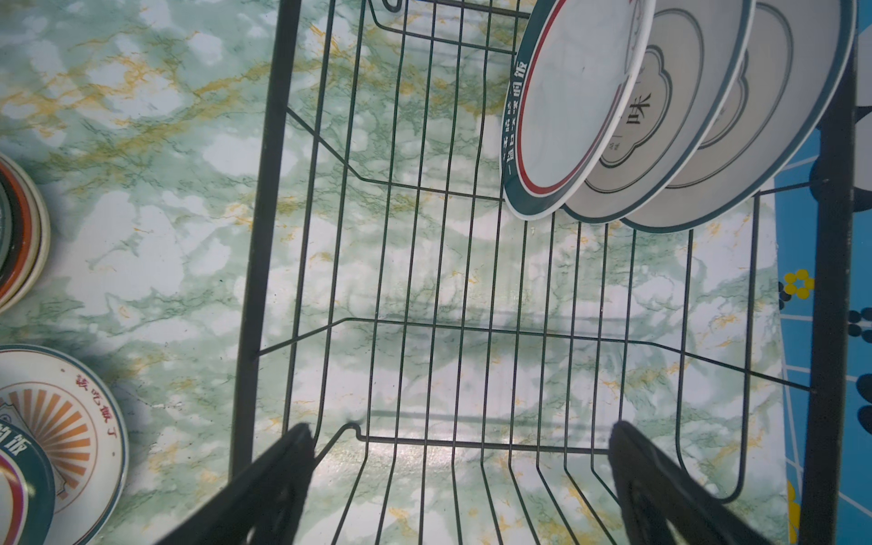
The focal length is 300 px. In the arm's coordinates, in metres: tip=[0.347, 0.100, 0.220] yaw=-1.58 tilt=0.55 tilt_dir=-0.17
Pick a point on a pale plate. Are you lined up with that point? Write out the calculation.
Pale plate: pixel (800, 40)
Going straight down, the gripper lands at: (433, 341)
Offset right in the image ≈ 0.195 m
Offset up in the image ≈ 0.176 m
Image right, in the arm's axes = (cos(yaw), sin(yaw)) = (cos(-1.58), sin(-1.58)) = (-0.009, -1.000)
Image up, in the arm's axes = (-sin(yaw), cos(yaw)) = (1.000, -0.009)
Move = offset right × image right + offset up × image up = 0.195 × (-0.009, -1.000) + 0.176 × (1.000, -0.009) = (0.174, -0.197) m
Target = tip + move = (0.347, 0.100) + (0.174, -0.197) = (0.521, -0.097) m
Length of the move = √(0.174² + (-0.197)²) = 0.263 m
Lined up (within 0.02 m)? 0.263 ≥ 0.02, so no
